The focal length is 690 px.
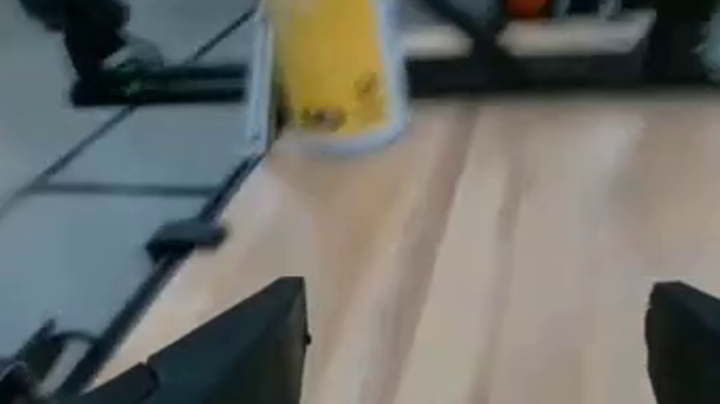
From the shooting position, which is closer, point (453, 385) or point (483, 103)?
point (453, 385)

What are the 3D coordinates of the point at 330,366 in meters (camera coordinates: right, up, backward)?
(-0.016, -0.091, -0.384)

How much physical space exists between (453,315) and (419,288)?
33 millimetres

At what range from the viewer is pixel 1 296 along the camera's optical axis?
1817 millimetres

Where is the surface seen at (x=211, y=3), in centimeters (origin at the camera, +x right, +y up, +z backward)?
(-75.5, 102.1, -354.9)

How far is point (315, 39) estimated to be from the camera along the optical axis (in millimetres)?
530

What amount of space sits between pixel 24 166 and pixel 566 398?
2.462 m

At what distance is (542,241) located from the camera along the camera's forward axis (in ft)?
1.445

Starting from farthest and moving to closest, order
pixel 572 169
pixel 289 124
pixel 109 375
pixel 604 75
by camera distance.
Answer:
pixel 289 124
pixel 604 75
pixel 572 169
pixel 109 375

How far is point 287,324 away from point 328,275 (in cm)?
36.0

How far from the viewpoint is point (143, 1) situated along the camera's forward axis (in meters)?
3.769

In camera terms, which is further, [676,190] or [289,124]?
[289,124]

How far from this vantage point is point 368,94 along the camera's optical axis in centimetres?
55.7

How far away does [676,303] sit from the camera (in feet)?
0.301

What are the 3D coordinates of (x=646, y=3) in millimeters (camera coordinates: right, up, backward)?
(250, 173, -575)

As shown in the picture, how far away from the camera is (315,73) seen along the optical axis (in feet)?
1.792

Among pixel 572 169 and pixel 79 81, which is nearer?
pixel 572 169

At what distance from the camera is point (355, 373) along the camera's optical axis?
376 mm

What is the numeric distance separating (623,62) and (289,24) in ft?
0.987

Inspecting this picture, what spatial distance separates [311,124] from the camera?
0.576 meters

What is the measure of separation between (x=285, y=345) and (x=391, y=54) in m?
0.490

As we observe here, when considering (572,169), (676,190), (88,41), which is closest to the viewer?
(676,190)

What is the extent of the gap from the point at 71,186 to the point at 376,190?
199.1 cm
